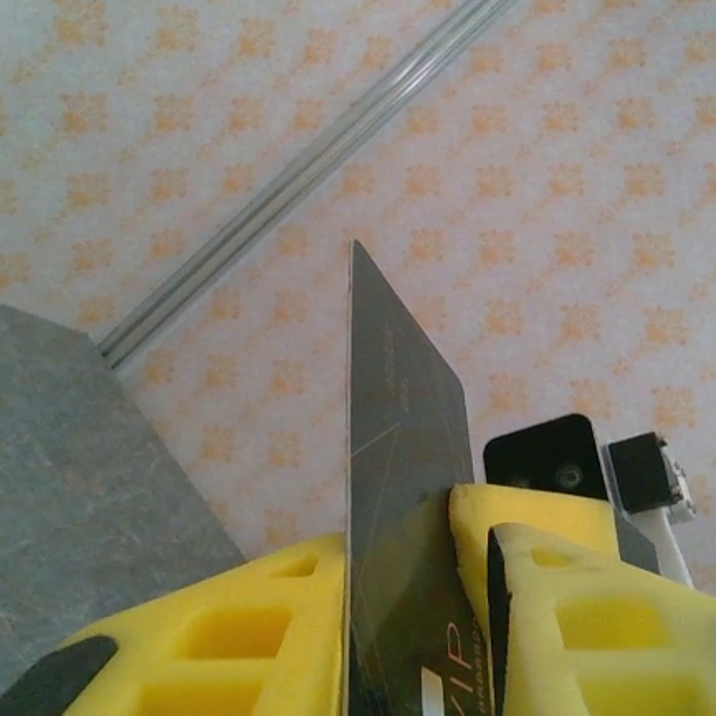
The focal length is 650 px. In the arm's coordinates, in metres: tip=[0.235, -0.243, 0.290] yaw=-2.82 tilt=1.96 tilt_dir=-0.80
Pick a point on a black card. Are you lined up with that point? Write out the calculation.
Black card: at (399, 486)
Going straight down, the gripper lands at: (415, 580)
Offset right in the image ≈ -0.011 m
Offset up in the image ≈ 0.006 m
Image right, in the arm's axes = (cos(yaw), sin(yaw)) = (cos(-2.82), sin(-2.82)) = (-0.949, -0.316)
Image up, in the arm's axes = (-sin(yaw), cos(yaw)) = (0.316, -0.949)
Move = offset right × image right + offset up × image up = -0.011 × (-0.949, -0.316) + 0.006 × (0.316, -0.949) = (0.012, -0.002) m
New position = tip + move = (0.235, -0.243) + (0.012, -0.002) = (0.247, -0.245) m
Length of the move = √(0.012² + (-0.002)²) = 0.012 m
Lined up (within 0.02 m)? 0.012 < 0.02, so yes
